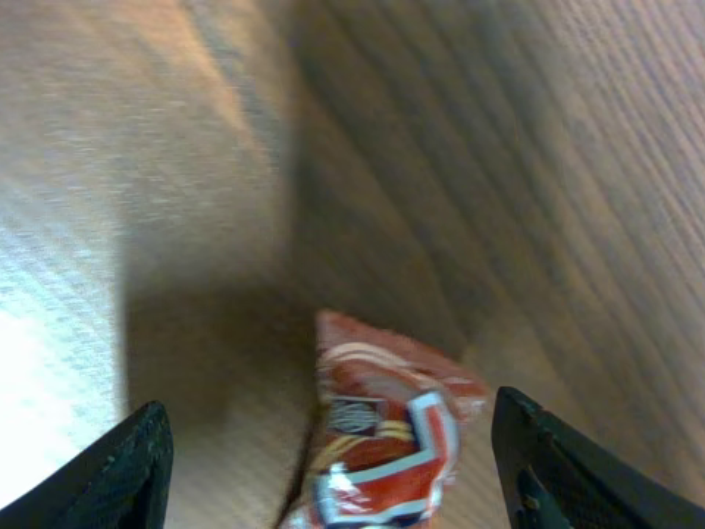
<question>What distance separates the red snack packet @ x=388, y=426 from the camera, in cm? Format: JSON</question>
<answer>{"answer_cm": 10.5}</answer>
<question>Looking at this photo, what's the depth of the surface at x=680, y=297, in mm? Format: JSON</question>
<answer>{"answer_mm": 175}</answer>
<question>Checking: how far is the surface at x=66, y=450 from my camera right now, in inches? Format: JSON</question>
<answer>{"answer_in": 4.1}</answer>
